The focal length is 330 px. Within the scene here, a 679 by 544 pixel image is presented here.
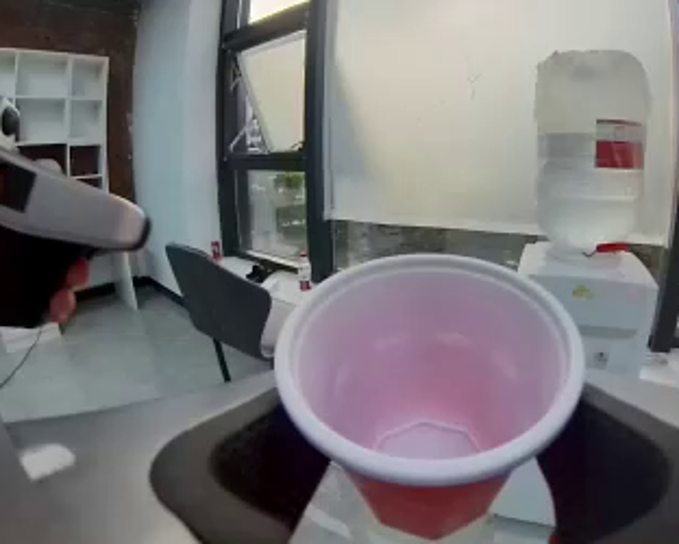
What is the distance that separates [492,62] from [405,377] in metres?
1.395

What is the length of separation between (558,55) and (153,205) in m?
2.840

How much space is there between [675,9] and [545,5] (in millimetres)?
503

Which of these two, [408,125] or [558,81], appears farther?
[408,125]

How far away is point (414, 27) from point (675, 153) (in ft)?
4.022

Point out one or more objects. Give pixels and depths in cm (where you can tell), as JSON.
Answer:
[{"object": "cup", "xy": [427, 386], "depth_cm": 10.7}, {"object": "white water dispenser", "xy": [599, 283]}]

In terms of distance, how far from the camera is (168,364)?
1900 millimetres

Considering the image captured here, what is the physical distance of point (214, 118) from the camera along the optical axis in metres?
2.141

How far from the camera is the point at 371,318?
0.100m

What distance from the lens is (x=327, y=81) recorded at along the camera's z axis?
5.117ft

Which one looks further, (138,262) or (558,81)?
(138,262)

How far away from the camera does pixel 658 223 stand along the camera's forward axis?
0.825 metres

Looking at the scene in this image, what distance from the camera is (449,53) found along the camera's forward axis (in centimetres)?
114.0

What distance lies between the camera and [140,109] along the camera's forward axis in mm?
2444

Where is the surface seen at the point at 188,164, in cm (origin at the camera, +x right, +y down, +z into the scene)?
(-102.3, -66.6, 210.6)

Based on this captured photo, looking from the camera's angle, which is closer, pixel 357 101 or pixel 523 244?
pixel 523 244

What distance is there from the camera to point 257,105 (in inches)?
78.22

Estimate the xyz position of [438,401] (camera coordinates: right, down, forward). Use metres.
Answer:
(0.031, 0.045, 0.107)
